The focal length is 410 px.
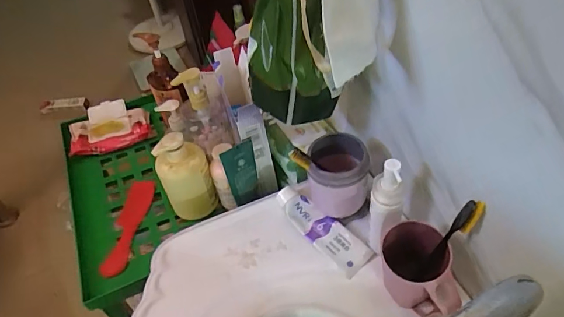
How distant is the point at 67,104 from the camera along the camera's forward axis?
6.859 ft

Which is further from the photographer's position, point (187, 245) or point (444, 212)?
point (187, 245)

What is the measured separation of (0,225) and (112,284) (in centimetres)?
124.3

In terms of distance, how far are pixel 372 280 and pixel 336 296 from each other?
5.5 centimetres

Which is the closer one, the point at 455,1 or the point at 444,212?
the point at 455,1

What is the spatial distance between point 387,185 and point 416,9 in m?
0.203

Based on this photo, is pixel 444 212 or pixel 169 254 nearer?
pixel 444 212

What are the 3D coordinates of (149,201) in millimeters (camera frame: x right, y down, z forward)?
(-273, 90, 851)

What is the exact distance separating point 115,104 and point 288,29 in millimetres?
663

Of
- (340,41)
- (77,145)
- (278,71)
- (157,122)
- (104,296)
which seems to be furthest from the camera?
(157,122)

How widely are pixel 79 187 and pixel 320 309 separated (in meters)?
0.586

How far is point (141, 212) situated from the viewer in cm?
83.0

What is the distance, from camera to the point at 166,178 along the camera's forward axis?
70.5 centimetres

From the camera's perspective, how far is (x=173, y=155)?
0.693 m

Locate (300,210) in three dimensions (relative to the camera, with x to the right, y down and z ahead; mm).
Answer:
(29, 80, 640)

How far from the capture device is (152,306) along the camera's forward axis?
1.869 ft

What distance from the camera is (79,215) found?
83.0 centimetres

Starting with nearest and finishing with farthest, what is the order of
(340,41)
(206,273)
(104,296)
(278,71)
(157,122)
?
(340,41)
(278,71)
(206,273)
(104,296)
(157,122)

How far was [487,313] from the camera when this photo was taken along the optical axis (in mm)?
244

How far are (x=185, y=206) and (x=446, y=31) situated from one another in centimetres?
51.4

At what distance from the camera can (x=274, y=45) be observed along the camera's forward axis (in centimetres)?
50.0

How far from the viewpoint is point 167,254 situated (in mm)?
622

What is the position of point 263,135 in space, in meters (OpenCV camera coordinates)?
(-0.031, -0.038, 0.679)
